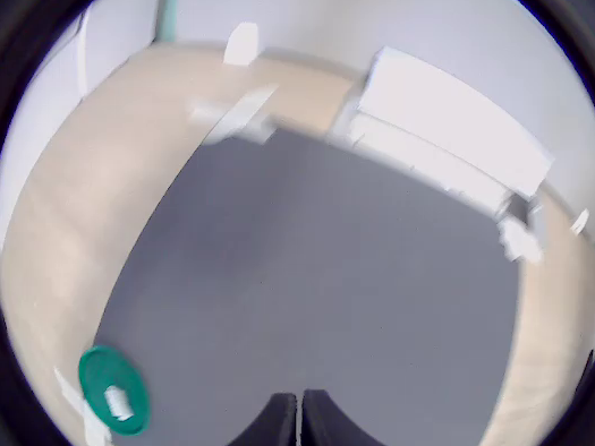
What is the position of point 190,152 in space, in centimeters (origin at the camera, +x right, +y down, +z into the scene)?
(-11.0, -7.3, 30.5)

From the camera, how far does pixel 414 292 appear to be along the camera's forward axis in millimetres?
257

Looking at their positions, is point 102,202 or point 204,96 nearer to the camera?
point 102,202

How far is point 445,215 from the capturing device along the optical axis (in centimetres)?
30.3

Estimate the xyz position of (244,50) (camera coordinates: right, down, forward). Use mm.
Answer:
(-79, -250, 384)

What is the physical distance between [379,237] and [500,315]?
16.4cm

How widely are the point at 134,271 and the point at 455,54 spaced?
41.7cm

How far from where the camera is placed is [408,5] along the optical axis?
0.809 ft

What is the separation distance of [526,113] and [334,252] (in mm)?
332

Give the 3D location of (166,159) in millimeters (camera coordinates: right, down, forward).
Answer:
(-136, -67, 298)

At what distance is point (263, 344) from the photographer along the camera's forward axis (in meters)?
0.222

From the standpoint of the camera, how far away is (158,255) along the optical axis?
24.6 centimetres

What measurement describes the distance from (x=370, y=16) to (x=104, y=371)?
1.534ft

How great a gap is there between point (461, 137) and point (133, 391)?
46.8cm

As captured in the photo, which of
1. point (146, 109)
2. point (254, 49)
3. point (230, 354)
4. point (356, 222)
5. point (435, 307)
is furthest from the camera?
point (254, 49)

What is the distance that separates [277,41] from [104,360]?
433 millimetres

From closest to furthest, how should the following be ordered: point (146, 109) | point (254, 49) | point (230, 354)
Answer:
point (230, 354) → point (146, 109) → point (254, 49)

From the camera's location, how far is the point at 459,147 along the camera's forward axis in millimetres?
371

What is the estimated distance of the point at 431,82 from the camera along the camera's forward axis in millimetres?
321

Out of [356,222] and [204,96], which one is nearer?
[356,222]

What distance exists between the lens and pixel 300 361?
219 millimetres

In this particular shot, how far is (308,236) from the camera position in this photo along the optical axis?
27.3cm
